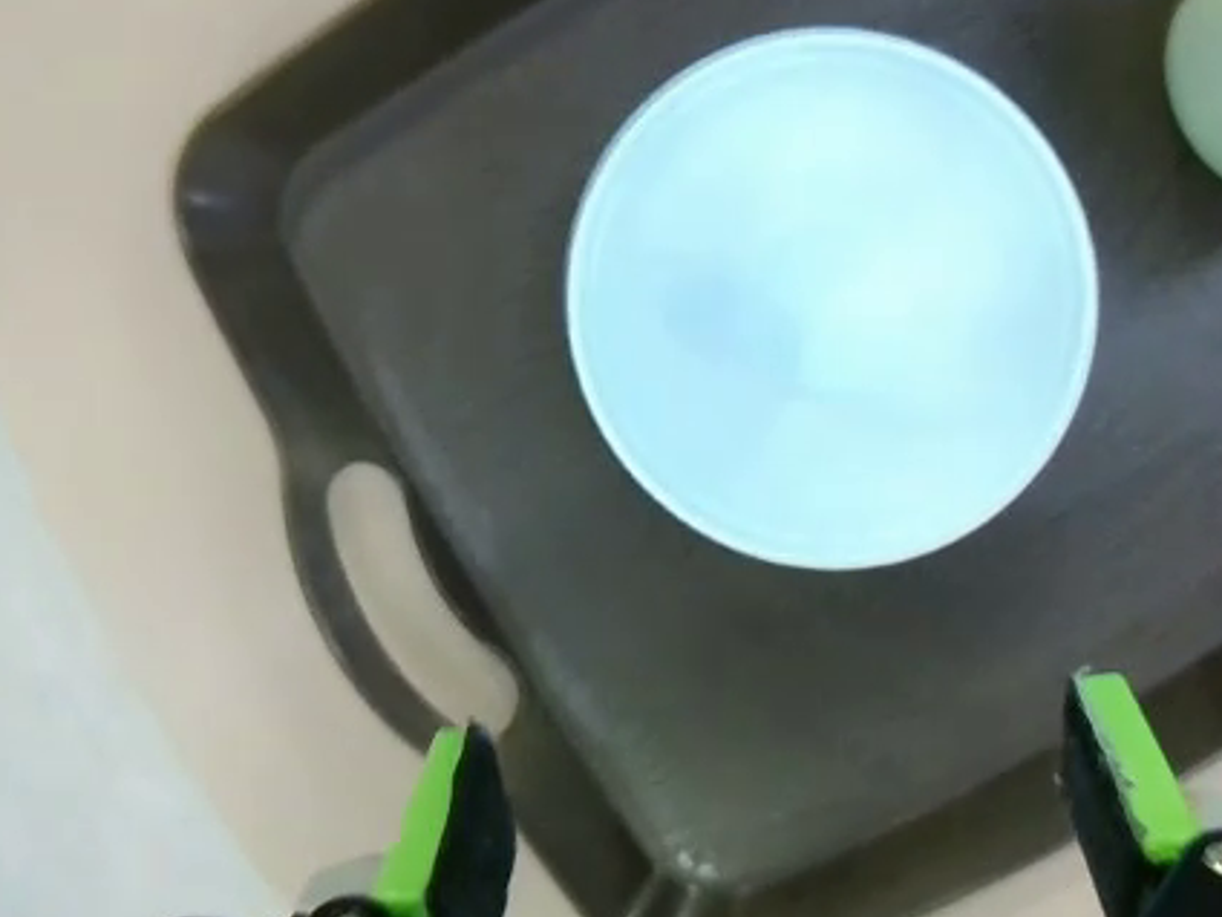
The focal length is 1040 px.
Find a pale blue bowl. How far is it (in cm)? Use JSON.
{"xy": [834, 255], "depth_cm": 24.7}
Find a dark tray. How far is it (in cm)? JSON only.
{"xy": [765, 759], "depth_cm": 28.6}
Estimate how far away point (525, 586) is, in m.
0.280
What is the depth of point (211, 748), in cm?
28.4
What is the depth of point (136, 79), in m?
0.268
